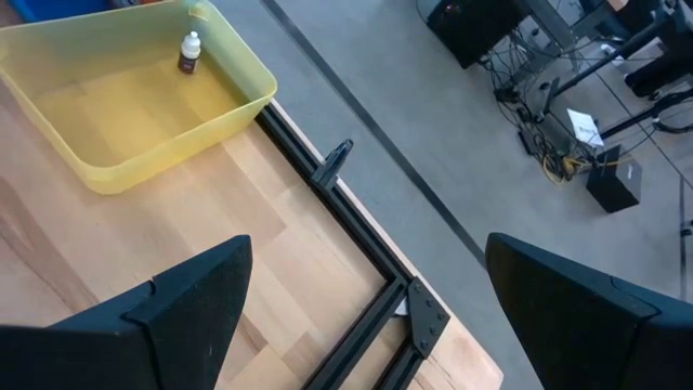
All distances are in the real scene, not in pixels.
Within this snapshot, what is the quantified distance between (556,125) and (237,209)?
280.4 cm

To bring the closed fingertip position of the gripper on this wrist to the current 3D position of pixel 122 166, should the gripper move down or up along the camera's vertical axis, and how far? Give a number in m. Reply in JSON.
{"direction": "up", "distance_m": 0.038}

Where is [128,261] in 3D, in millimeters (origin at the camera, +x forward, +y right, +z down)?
(277, -171, 54)

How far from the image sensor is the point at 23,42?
251 mm

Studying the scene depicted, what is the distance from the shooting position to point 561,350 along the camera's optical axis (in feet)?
0.25

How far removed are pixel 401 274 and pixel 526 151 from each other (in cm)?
232.5

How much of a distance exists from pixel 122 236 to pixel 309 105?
4.507 feet

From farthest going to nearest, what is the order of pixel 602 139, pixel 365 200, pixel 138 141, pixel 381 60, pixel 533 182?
pixel 602 139
pixel 533 182
pixel 381 60
pixel 365 200
pixel 138 141

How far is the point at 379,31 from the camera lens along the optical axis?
2.12 m

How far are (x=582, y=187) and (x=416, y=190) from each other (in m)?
1.58

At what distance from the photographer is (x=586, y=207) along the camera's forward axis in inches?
95.27

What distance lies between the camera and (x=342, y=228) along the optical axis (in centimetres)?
38.9

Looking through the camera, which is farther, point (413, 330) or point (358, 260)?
point (358, 260)

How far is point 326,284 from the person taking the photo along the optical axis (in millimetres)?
352

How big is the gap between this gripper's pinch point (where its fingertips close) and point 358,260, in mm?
279

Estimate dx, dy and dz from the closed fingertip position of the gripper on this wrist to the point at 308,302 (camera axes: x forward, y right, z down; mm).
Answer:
(227, -45, 85)

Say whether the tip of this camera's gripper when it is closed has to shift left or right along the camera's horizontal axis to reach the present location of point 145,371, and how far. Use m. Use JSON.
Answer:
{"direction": "left", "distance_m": 0.044}

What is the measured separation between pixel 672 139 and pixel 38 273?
16.237 feet

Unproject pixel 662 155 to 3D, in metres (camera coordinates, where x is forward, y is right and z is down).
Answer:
(3.571, 3.263, -0.393)

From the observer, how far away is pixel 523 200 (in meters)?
2.08

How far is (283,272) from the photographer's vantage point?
0.34 meters

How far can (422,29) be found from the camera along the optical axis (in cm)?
239.0

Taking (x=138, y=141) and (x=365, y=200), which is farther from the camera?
(x=365, y=200)

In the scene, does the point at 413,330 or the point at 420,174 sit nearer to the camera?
the point at 413,330

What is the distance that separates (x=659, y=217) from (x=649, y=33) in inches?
65.48

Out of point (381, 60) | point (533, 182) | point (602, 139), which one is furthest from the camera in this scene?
point (602, 139)

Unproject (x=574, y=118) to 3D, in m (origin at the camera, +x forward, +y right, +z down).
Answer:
(2.578, 1.702, -0.556)
